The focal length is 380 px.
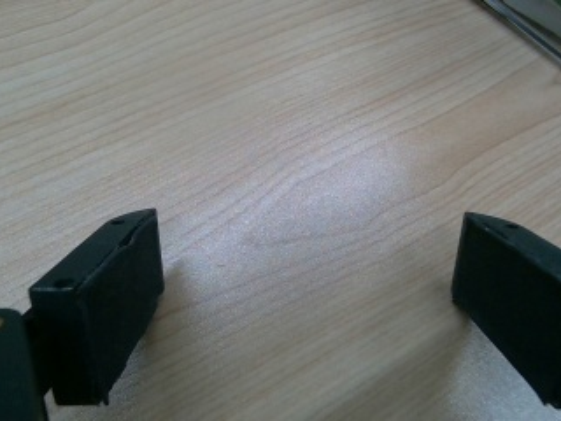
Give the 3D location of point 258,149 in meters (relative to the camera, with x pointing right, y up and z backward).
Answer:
(-0.007, 0.020, -0.127)

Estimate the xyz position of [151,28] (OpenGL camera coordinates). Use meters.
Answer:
(-0.053, 0.074, -0.154)

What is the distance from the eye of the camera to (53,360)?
0.060 meters

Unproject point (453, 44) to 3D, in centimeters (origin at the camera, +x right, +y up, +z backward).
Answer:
(7.0, 6.7, -15.4)

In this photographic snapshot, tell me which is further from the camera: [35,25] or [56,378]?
[35,25]

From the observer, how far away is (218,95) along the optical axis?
13.7cm

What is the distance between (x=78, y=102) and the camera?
0.134m

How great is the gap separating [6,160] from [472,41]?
0.589 feet

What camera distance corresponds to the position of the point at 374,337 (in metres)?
0.100

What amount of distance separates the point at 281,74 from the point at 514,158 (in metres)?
0.086

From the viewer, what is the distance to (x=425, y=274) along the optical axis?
0.109 m

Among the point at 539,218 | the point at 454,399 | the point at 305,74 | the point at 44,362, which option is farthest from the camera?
the point at 305,74

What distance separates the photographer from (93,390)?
61 millimetres

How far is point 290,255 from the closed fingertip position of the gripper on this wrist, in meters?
0.008

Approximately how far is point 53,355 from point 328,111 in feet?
0.360

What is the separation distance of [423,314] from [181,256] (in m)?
0.069

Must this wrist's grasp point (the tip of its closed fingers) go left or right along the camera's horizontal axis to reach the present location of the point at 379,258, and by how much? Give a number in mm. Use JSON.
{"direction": "right", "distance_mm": 21}

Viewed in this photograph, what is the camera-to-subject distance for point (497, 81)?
145 mm

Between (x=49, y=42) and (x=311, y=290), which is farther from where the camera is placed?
(x=49, y=42)

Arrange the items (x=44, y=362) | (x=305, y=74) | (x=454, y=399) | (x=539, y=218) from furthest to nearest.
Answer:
(x=305, y=74) → (x=539, y=218) → (x=454, y=399) → (x=44, y=362)

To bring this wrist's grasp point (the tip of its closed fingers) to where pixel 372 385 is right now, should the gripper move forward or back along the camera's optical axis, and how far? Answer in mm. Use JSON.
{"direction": "back", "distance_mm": 19}

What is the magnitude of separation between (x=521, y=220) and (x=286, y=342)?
0.081 m

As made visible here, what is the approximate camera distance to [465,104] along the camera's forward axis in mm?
139

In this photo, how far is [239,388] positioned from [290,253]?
3.8 centimetres

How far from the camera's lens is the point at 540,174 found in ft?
0.414

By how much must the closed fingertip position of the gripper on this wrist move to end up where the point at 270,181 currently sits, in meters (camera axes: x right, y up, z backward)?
(-0.010, 0.017, -0.007)

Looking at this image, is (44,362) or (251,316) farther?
(251,316)
